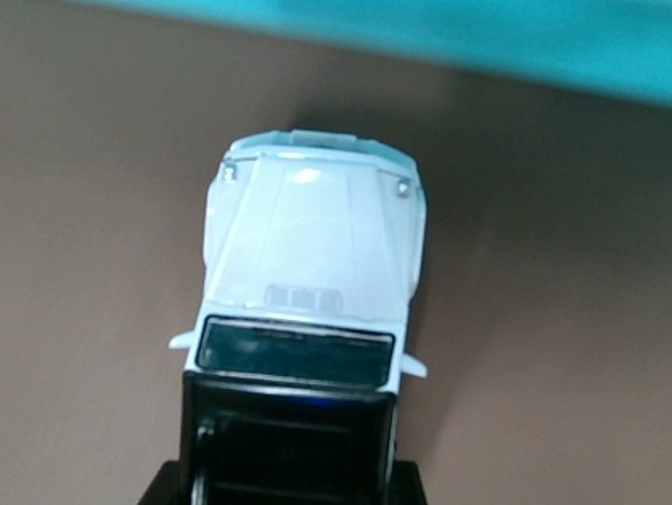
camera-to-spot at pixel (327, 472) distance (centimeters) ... 12.9
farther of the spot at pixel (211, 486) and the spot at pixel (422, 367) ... spot at pixel (422, 367)
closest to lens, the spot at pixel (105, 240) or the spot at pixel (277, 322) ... spot at pixel (277, 322)
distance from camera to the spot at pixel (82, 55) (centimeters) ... 17.7
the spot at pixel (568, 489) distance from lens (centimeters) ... 18.8
